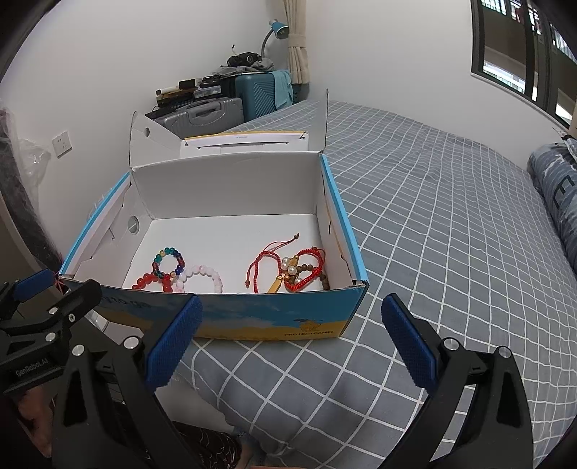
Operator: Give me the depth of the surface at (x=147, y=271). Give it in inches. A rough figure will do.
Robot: 12 inches.
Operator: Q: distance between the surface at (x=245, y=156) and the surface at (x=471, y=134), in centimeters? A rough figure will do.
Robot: Roughly 120 centimeters.
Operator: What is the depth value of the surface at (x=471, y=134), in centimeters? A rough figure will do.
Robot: It's 81 centimeters away.
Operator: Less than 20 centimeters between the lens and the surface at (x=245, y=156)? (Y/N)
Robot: N
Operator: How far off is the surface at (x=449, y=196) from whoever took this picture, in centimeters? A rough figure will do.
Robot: Estimated at 51 centimeters.
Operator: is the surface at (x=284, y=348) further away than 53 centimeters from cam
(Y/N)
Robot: N
